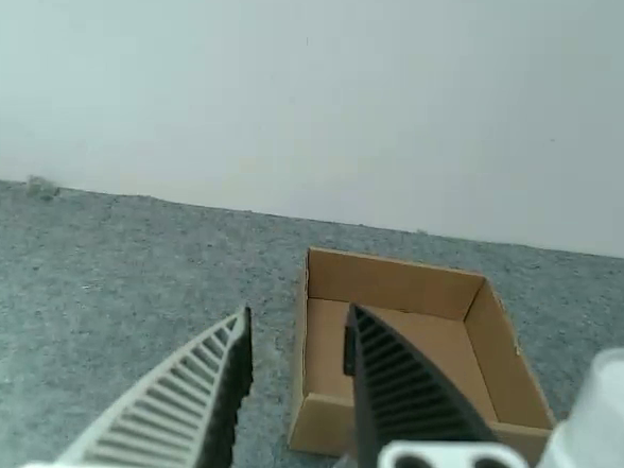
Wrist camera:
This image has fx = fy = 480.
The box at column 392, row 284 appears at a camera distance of 0.429 meters.
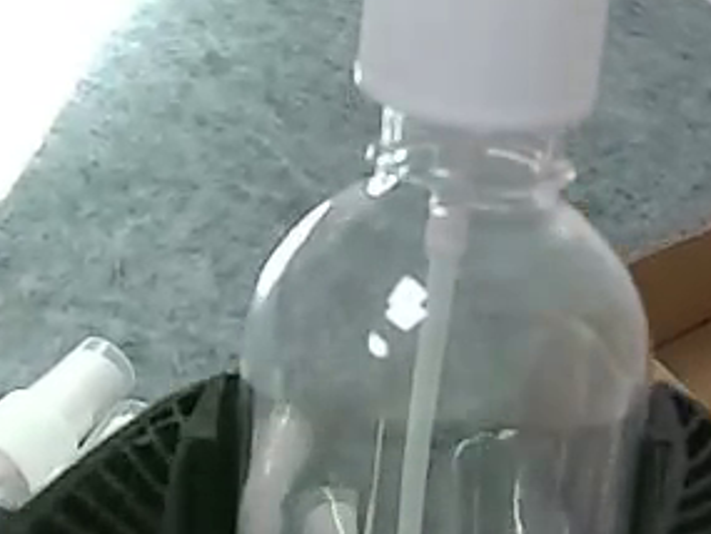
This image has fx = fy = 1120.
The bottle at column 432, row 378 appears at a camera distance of 0.108 meters.
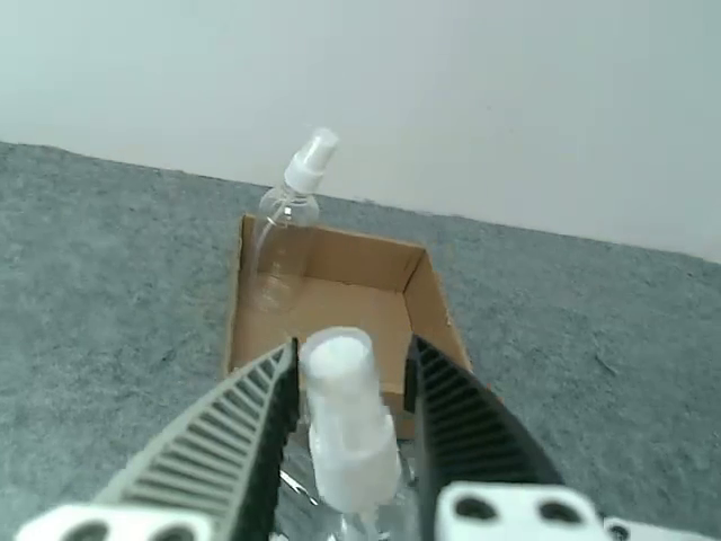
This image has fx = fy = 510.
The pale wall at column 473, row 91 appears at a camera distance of 0.591 meters.
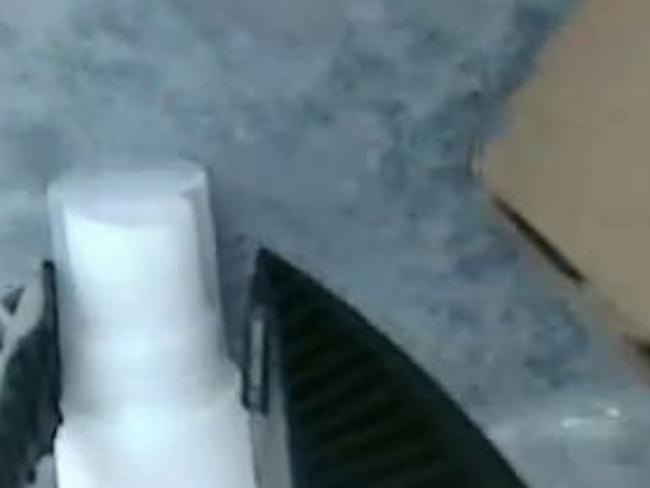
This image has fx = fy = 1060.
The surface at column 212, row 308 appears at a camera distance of 0.121 meters.
